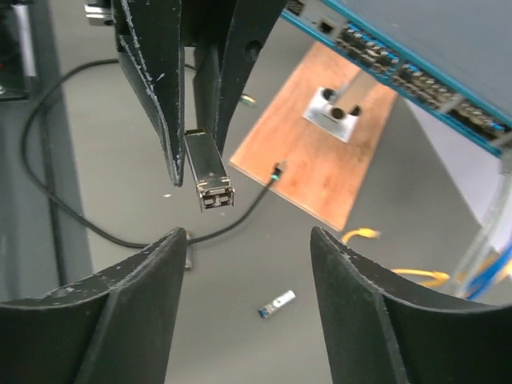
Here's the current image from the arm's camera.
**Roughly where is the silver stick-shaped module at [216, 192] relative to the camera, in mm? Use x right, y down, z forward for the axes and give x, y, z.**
(-15, -1, 122)

